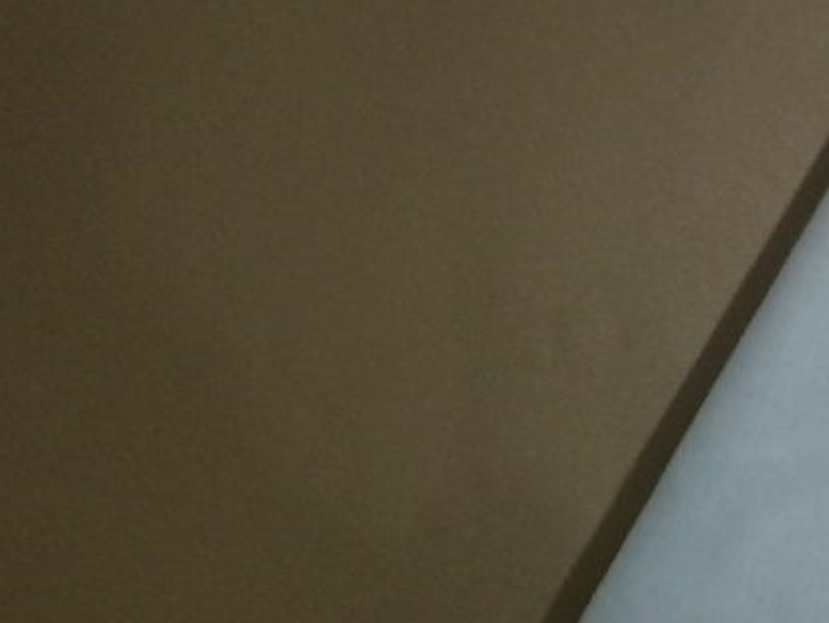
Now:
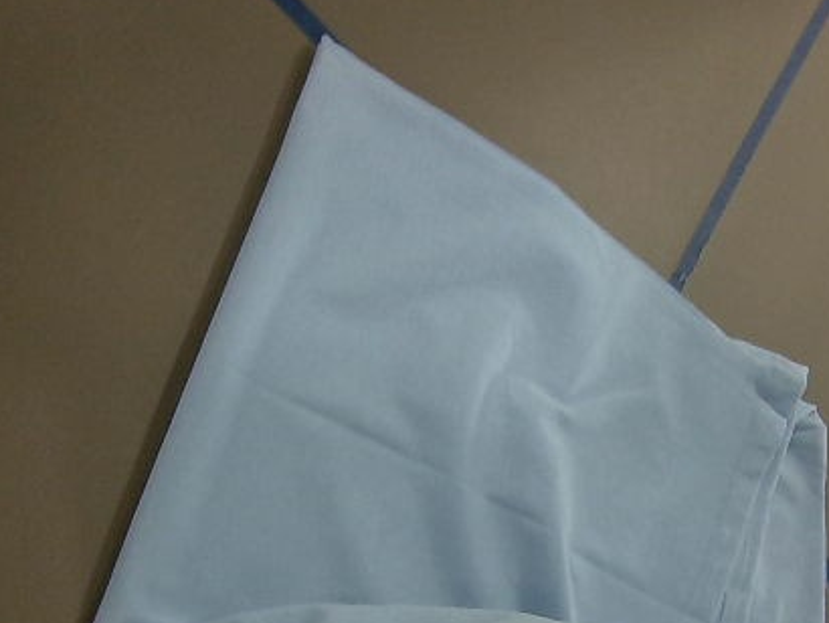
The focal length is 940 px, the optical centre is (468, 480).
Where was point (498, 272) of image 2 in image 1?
out of view
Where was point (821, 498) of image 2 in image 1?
out of view
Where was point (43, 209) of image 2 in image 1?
out of view
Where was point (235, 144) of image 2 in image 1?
out of view
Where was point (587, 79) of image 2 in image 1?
out of view
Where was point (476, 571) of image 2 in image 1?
out of view
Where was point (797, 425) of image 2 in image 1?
out of view
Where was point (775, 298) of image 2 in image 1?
out of view
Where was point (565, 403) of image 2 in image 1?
out of view
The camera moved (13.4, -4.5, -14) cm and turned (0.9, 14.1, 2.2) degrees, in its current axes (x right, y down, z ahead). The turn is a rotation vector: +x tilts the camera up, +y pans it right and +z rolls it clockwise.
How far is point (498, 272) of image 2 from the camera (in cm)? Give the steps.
Match in image 1: out of view, so can't triangulate
Estimated depth ≈ 42.9 cm
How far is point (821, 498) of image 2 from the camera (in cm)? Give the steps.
Match in image 1: out of view, so can't triangulate
Estimated depth ≈ 53.7 cm
